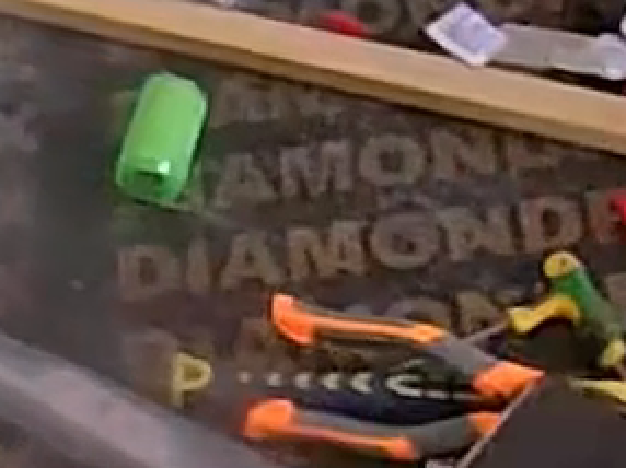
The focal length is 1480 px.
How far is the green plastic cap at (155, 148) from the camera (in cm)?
79.8
